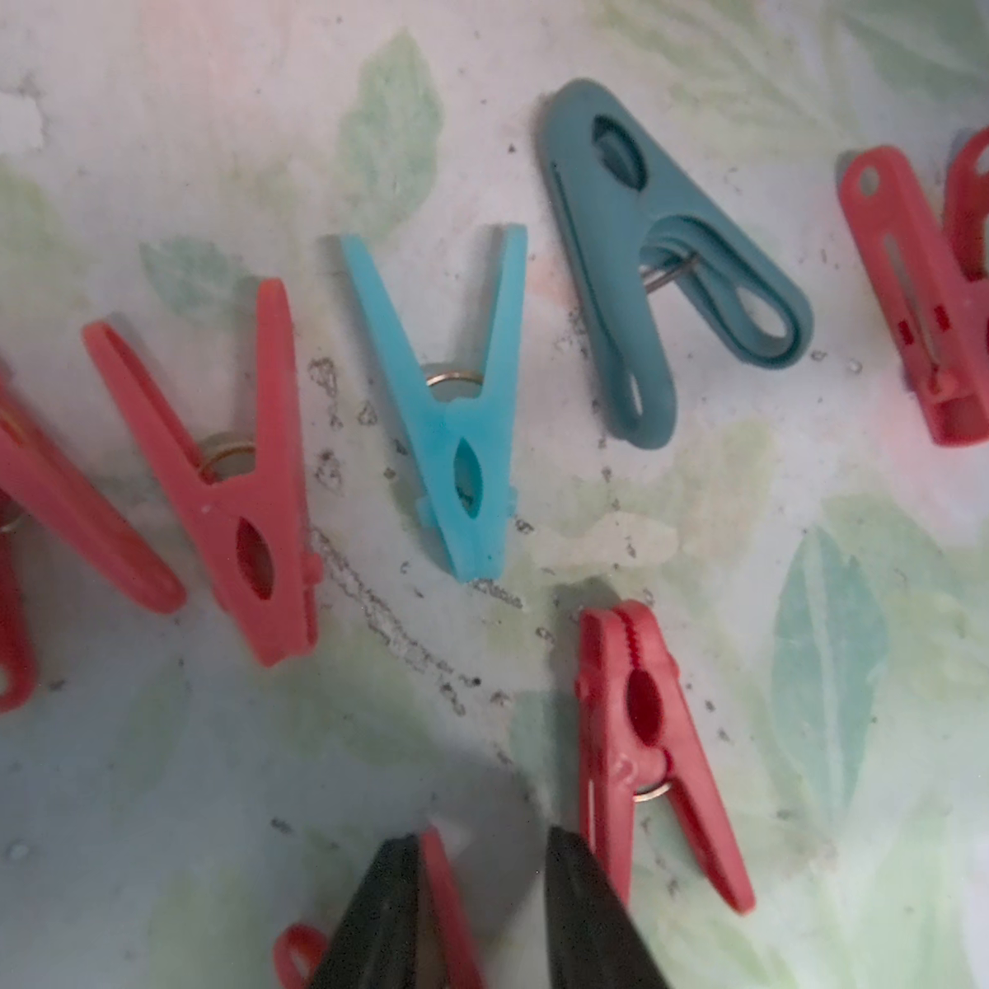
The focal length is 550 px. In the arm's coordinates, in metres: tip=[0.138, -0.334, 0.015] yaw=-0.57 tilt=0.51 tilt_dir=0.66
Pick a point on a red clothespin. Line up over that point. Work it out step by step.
Red clothespin: pixel (455, 927)
Spot straight below the gripper: (479, 830)
Gap right in the picture ≈ -0.005 m
Gap up in the picture ≈ -0.014 m
Picture right, in the arm's axes = (cos(yaw), sin(yaw)) = (cos(-0.57), sin(-0.57)) = (0.842, -0.540)
Picture up, in the arm's axes = (-sin(yaw), cos(yaw)) = (0.540, 0.842)
Move = gap right * picture right + gap up * picture up = -0.005 * (0.842, -0.540) + (-0.014) * (0.540, 0.842) = (-0.012, -0.009) m
Target = tip + move = (0.138, -0.334) + (-0.012, -0.009) = (0.126, -0.343) m
Length of the move = sqrt((-0.012)^2 + (-0.009)^2) = 0.015 m
Lined up before the move (within 0.02 m)? 0.015 < 0.02, so yes
